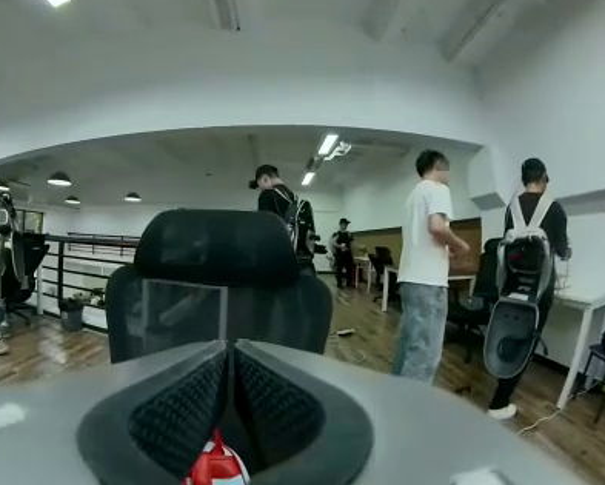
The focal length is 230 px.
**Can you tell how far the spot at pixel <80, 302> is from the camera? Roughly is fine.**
1.63m

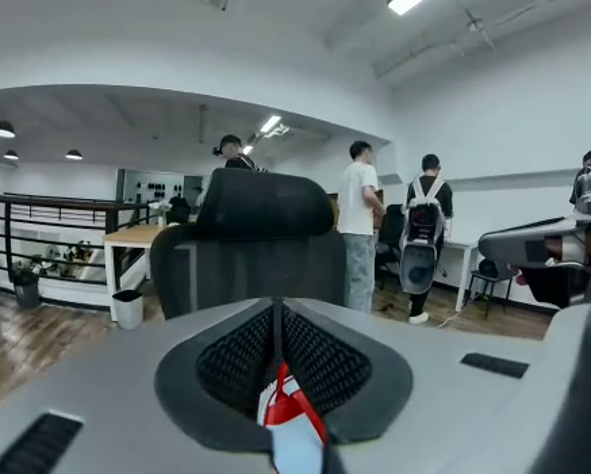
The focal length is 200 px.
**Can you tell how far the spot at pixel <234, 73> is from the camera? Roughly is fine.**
1.65m

